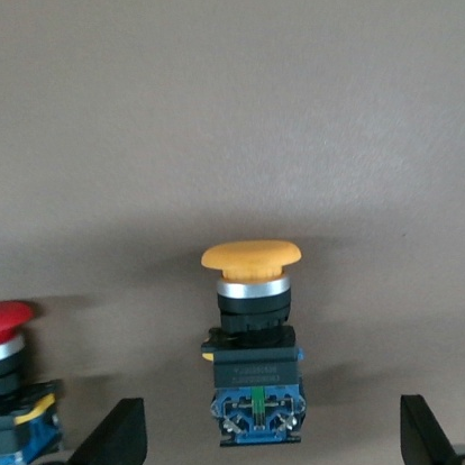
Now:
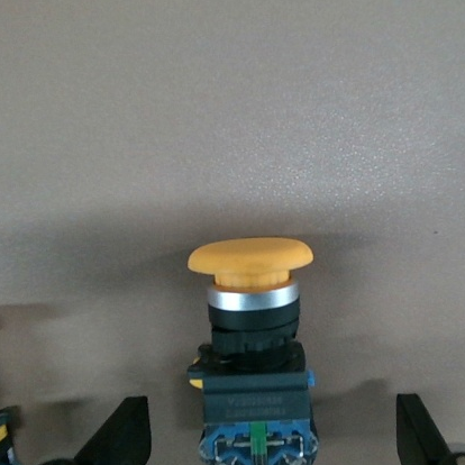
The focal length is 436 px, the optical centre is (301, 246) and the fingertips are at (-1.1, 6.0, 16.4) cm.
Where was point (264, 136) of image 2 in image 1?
[261, 157]
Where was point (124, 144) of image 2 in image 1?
[146, 164]
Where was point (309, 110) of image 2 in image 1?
[298, 135]
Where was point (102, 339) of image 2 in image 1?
[130, 324]
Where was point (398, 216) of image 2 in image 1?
[372, 222]
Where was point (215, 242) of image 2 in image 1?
[222, 243]
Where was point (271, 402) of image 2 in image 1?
[268, 371]
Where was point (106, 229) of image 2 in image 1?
[132, 234]
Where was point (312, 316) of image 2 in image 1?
[302, 304]
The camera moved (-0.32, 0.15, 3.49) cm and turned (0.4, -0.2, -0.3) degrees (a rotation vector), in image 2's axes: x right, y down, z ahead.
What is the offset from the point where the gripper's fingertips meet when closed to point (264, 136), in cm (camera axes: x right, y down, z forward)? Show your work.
Same point in image 1: (261, 157)
Lens distortion: small
With the camera's turn undone = (261, 157) rotated by (-0.4, 0.2, 0.3) degrees = (263, 160)
Shift in y = 160 - 136 = 24 px
Pixels from centre = 160 - 246 = -86 px
Depth = (focal length × move down - pixels from centre × move ahead) / shift = (436 × 0.15 - (-86) × 3.49) / 24 = (65.4 - (-300.14)) / 24 = 365.54 / 24 = 15.2 cm
Right of the camera = (x - centre x) × depth / focal length = (264 - 301) × 15.2 / 436 = -1.3 cm
Down from the camera = (y - centre y) × depth / focal length = (136 - 246) × 15.2 / 436 = -3.8 cm
From the fingertips = (right, down, depth) - fingertips = (-1.3, -3.8, 15.2) - (-1.1, 6.0, 16.4) = (-0.2, -9.8, -1.2) cm
Would the fingertips close on that exact spot? no
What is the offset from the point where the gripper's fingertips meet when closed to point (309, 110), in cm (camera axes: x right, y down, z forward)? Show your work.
Same point in image 1: (298, 135)
Lens distortion: small
With the camera's turn undone = (298, 135) rotated by (-0.4, 0.2, 0.3) degrees = (300, 138)
Shift in y = 138 - 110 = 28 px
Pixels from centre = 138 - 246 = -108 px
Depth = (focal length × move down - pixels from centre × move ahead) / shift = (436 × 0.15 - (-108) × 3.49) / 28 = (65.4 - (-376.92)) / 28 = 442.32 / 28 = 15.8 cm
Right of the camera = (x - centre x) × depth / focal length = (309 - 301) × 15.8 / 436 = 0.3 cm
Down from the camera = (y - centre y) × depth / focal length = (110 - 246) × 15.8 / 436 = -4.9 cm
From the fingertips = (right, down, depth) - fingertips = (0.3, -4.9, 15.8) - (-1.1, 6.0, 16.4) = (1.4, -10.9, -0.6) cm
Would the fingertips close on that exact spot? no
